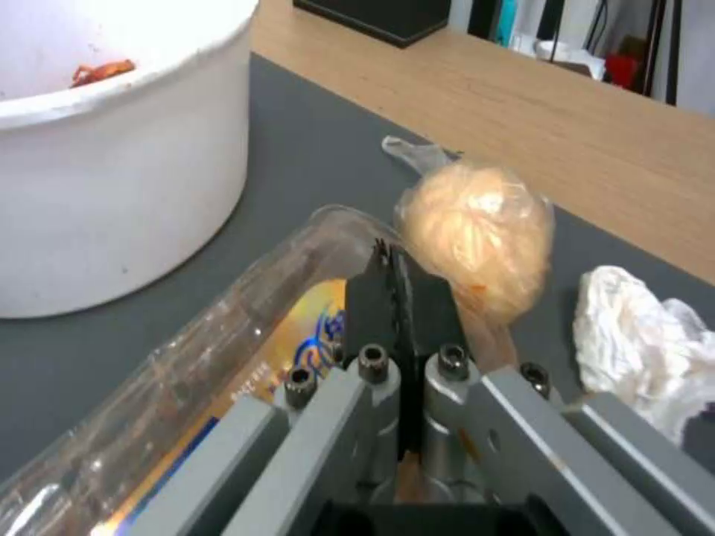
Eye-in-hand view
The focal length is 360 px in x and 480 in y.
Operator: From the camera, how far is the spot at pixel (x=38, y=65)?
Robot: 26.2 centimeters
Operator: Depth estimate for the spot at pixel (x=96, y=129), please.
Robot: 13.6 centimeters
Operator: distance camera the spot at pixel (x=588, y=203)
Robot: 28.2 centimeters
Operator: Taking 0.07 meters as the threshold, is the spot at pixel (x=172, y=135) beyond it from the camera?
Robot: Yes
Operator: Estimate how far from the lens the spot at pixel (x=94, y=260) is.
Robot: 16.8 centimeters
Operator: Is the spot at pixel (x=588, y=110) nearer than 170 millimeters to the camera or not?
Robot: No
